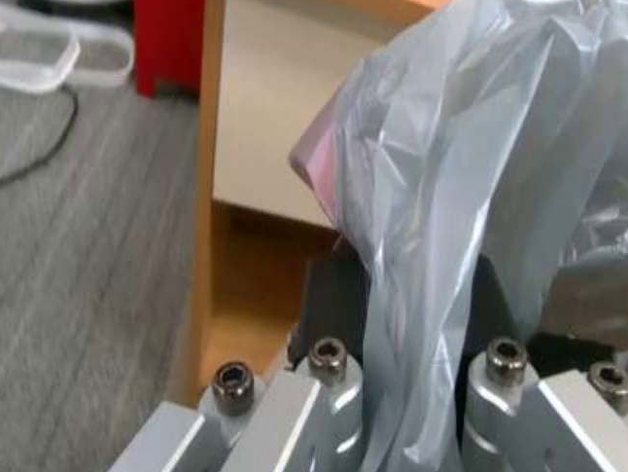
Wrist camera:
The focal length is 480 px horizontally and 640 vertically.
more remote of pixel (379, 440) and pixel (255, 247): pixel (255, 247)
3D distance between pixel (379, 440) and pixel (120, 309) (centimetres): 60.0
pixel (524, 377) range from camera (centimetres): 9.1
camera-to-pixel (78, 8) distance (centimetres): 96.8
pixel (522, 403) to pixel (113, 62) straight line (centimetres): 97.2
